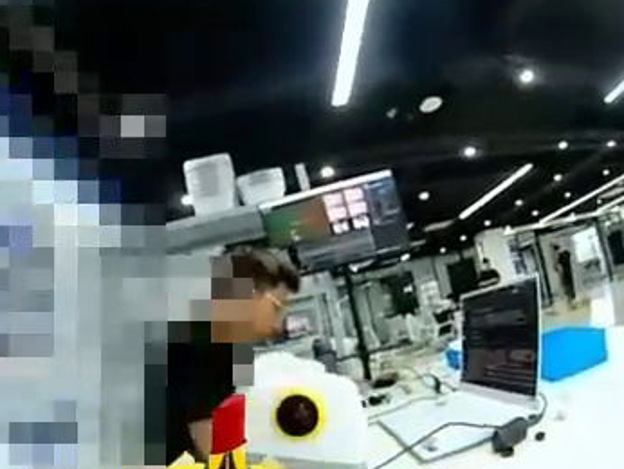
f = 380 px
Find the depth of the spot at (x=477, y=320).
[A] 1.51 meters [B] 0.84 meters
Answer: B
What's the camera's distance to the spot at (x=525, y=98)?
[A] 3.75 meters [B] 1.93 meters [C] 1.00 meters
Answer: A
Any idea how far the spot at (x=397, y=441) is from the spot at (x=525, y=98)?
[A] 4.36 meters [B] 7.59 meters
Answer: A
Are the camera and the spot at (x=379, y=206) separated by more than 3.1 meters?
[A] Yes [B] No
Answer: B
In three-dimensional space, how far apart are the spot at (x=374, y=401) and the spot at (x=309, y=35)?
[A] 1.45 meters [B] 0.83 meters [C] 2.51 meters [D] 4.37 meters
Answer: C
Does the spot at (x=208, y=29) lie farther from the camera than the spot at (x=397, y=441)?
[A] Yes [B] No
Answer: A
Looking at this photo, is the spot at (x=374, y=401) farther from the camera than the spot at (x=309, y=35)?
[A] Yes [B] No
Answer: B
